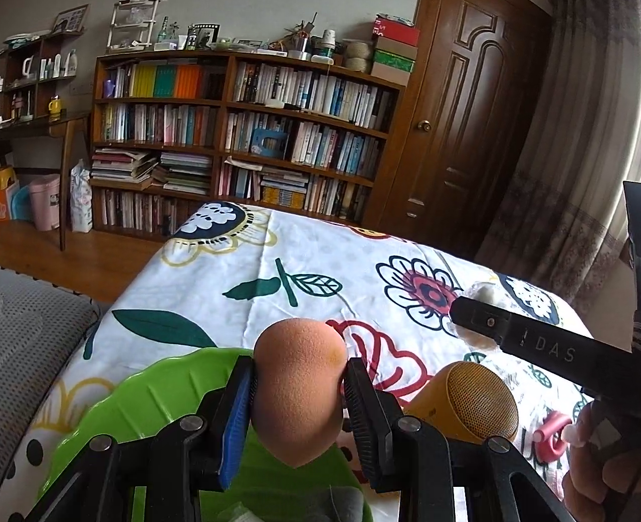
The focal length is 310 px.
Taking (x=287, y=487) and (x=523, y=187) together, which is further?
(x=523, y=187)

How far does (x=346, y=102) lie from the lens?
135.4 cm

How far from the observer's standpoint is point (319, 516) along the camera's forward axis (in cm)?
11.5

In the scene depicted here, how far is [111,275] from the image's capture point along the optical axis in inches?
50.57

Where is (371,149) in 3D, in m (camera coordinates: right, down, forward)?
(0.260, -0.558, 1.460)

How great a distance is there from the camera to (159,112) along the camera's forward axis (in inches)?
52.66

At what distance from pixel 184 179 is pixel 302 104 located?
2.390ft

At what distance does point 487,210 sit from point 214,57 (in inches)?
69.31

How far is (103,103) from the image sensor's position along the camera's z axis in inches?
48.96

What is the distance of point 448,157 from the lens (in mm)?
1628

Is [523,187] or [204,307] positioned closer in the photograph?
[204,307]

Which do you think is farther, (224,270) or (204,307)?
(224,270)

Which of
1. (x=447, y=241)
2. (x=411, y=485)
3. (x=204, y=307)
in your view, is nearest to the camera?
(x=411, y=485)

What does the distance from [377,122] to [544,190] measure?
3.115 ft

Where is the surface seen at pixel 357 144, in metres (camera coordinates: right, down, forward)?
(0.190, -0.582, 1.457)

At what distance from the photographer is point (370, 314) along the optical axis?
32.2cm

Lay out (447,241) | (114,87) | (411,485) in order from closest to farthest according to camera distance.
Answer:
(411,485) → (114,87) → (447,241)

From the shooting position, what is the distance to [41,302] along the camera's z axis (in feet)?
1.80

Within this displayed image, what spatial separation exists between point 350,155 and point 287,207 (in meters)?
0.42

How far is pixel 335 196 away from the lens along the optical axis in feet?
5.18

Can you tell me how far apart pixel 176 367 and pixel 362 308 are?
0.681ft

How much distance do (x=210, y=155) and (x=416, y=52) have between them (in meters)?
1.15

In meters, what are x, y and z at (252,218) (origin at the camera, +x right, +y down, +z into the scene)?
(-0.101, -0.064, 0.449)
